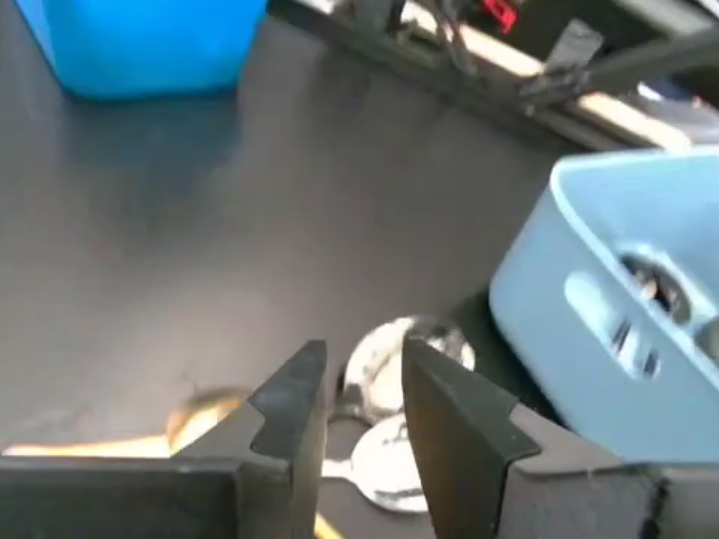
Between point 264,168 and point 475,45, the nearer to the camera turns out to be point 264,168.
Going straight from point 83,366 to point 237,267 covers 8 centimeters.
Measured point to point, point 104,217 and point 475,45 are 41 centimeters apart.
Looking at point 83,366 and point 104,217, the one further back is point 104,217.
The scene depth at point 66,381 is 16 centimeters.
